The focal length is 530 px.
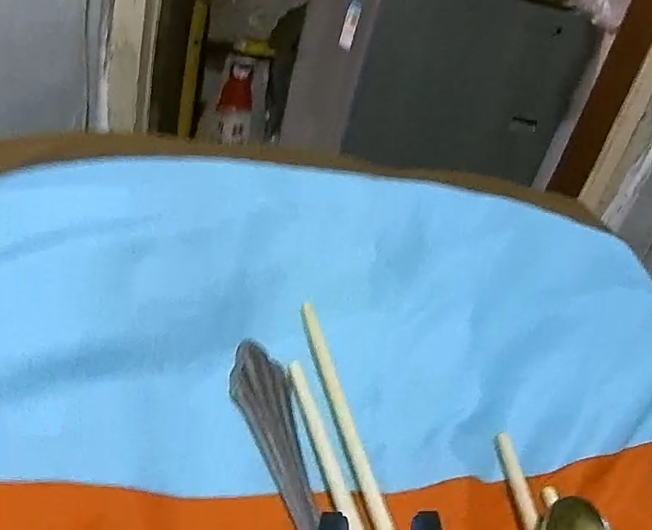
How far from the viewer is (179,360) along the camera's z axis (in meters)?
0.158

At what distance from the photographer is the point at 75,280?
6.45 inches

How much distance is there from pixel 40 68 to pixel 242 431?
560 millimetres

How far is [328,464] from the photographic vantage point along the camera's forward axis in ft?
0.457

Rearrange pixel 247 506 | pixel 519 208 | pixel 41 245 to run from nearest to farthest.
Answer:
1. pixel 247 506
2. pixel 41 245
3. pixel 519 208

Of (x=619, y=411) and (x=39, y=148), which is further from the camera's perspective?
(x=39, y=148)

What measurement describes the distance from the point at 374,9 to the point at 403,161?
33.4 cm

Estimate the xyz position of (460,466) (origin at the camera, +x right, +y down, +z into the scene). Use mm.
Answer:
(42, 61, 150)

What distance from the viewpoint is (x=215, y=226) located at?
198 mm

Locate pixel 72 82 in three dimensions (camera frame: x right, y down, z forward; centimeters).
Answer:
(-29.0, -22.6, 53.9)

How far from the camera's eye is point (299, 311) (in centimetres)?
18.4

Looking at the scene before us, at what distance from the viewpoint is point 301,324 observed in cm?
18.1

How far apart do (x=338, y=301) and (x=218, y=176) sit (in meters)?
0.076

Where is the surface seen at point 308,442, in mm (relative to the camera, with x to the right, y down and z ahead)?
(-5, 52, 148)

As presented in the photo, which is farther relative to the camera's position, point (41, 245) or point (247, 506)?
point (41, 245)

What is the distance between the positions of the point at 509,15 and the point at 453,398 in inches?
38.25

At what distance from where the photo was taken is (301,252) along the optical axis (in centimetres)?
20.2

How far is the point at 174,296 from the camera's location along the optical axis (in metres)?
0.173

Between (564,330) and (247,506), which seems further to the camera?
(564,330)

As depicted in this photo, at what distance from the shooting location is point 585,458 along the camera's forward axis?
16.3cm

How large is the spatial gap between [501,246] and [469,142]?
0.910 m

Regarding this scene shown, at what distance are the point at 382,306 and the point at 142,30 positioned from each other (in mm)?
503

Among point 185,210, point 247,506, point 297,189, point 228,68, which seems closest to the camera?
point 247,506
